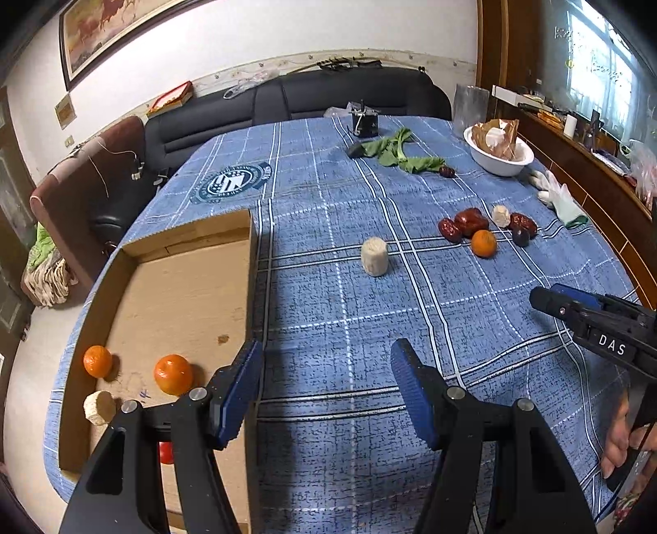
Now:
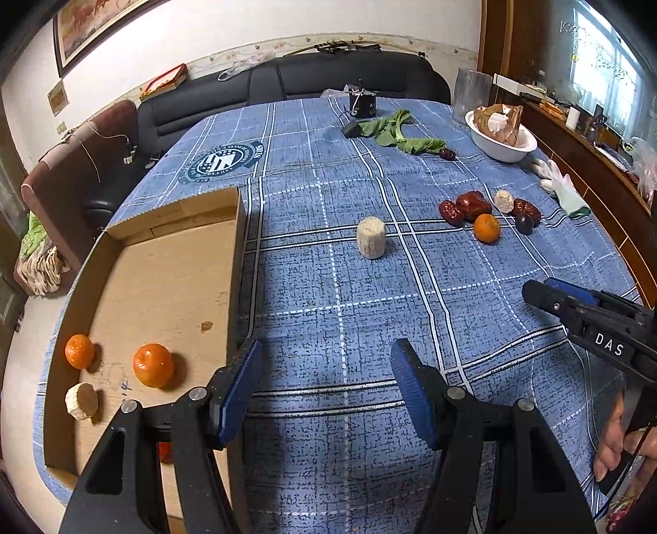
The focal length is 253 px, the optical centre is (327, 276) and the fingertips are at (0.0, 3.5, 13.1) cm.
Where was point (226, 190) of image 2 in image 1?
[238, 212]
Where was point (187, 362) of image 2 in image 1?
[205, 372]
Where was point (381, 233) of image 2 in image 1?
[383, 252]
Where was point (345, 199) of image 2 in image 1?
[350, 220]
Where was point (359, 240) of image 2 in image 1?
[363, 259]
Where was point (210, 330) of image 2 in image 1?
[226, 343]
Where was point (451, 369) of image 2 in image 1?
[449, 376]
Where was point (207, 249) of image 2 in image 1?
[221, 268]
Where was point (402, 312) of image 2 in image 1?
[403, 324]
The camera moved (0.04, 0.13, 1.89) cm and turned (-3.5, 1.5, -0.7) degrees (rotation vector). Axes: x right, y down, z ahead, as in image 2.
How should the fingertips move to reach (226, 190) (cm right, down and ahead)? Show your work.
In image 1: (238, 212)
Lens distortion: too large to triangulate
Depth ≈ 24.3 cm
Right of the camera ≈ -10.8 cm
Down from the camera ≈ -9.1 cm
Offset = (right, down, depth) - fingertips = (-10.8, -9.1, 24.3) - (0.0, 3.5, 13.1) = (-10.8, -12.6, 11.2) cm
Between the fingers? no
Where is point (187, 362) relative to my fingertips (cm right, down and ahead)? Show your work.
In image 1: (205, 372)
Lens distortion: too large to triangulate
Depth ≈ 16.4 cm
Right of the camera ≈ -10.7 cm
Down from the camera ≈ 6.5 cm
Offset = (right, down, depth) - fingertips = (-10.7, 6.5, 16.4) - (0.0, 3.5, 13.1) = (-10.7, 3.0, 3.3) cm
Between the fingers? no
